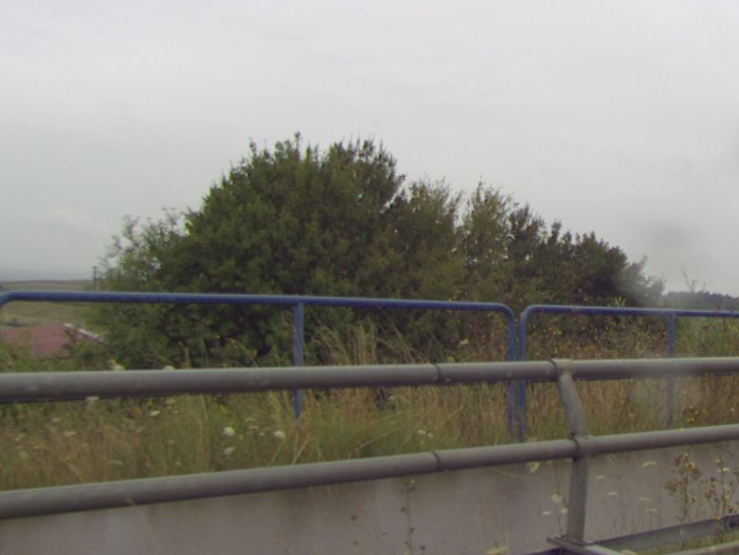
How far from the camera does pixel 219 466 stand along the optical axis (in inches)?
272

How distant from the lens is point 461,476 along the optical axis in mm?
7219

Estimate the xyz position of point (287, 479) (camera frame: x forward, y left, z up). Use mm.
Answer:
(6667, 527, -1277)

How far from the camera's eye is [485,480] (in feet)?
24.4

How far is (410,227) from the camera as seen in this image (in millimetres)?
34371

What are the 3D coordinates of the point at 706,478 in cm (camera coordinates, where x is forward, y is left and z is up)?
(687, -238, -136)

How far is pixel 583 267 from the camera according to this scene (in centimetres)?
3824

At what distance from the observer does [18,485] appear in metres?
5.78

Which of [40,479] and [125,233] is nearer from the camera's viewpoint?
[40,479]

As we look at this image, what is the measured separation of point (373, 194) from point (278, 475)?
93.9 feet

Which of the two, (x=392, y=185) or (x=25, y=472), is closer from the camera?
(x=25, y=472)

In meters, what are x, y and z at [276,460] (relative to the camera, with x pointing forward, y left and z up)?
(6.62, 0.60, -1.15)

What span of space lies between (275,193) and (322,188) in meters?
2.33

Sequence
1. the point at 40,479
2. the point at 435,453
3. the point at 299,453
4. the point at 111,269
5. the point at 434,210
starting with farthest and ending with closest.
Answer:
the point at 434,210 → the point at 111,269 → the point at 435,453 → the point at 299,453 → the point at 40,479

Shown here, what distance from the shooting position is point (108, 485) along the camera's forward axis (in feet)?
19.6

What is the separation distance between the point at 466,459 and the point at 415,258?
2730 centimetres

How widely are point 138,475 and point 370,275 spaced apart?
81.4 feet

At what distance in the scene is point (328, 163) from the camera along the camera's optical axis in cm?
3173

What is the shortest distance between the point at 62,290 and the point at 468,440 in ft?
10.7

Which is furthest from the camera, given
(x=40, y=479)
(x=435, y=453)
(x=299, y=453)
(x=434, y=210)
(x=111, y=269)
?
(x=434, y=210)

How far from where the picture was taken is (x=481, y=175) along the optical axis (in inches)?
1458

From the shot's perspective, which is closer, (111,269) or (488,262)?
(111,269)

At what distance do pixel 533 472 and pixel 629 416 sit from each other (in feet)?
5.63
